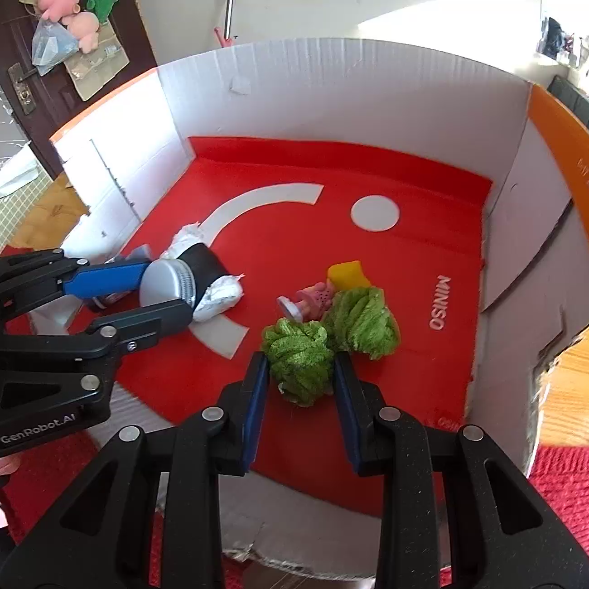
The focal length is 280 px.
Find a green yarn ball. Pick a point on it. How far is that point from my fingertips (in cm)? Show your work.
Where the fingertips would meet: pixel (301, 366), depth ~ 12.9 cm
Green yarn ball: pixel (301, 363), depth ~ 10.6 cm
Ahead = object depth - fingertip depth = 10.6 - 12.9 = -2.3 cm
Right of the fingertips ~ 0.0 cm
Down from the fingertips ~ -0.8 cm
Straight-line distance = sqrt(ahead**2 + right**2 + down**2) = sqrt((-2.3)**2 + 0.0**2 + (-0.8)**2) = 2.4 cm
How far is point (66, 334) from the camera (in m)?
0.155
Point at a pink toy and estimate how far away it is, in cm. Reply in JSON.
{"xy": [308, 299], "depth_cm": 13.6}
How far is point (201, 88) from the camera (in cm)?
17.4
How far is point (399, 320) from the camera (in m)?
0.141
